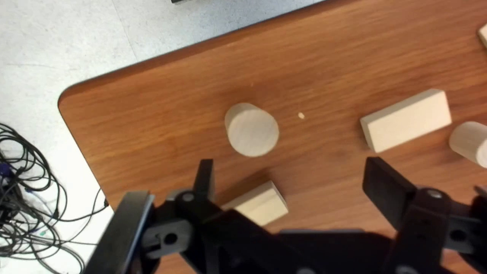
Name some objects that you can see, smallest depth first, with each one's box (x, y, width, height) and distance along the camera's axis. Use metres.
1. wooden cylinder: [225, 103, 54, 54]; 0.203 m
2. rectangular wooden block: [360, 89, 92, 64]; 0.217 m
3. wooden cylinder: [449, 121, 38, 47]; 0.221 m
4. rectangular wooden block: [221, 181, 67, 45]; 0.247 m
5. black cable bundle: [0, 123, 108, 151]; 1.223 m

